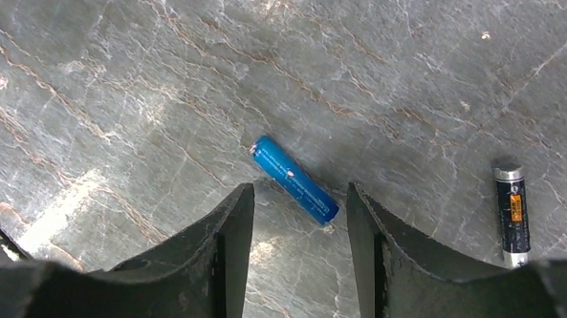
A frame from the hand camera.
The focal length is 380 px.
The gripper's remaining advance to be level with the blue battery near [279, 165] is 6 mm.
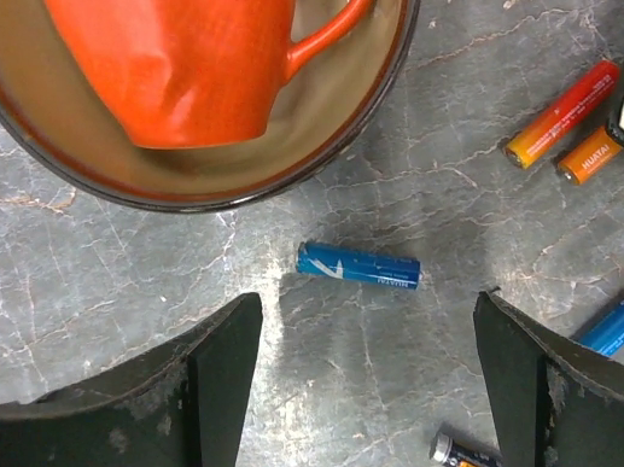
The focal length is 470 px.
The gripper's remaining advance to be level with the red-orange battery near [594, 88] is 54 mm.
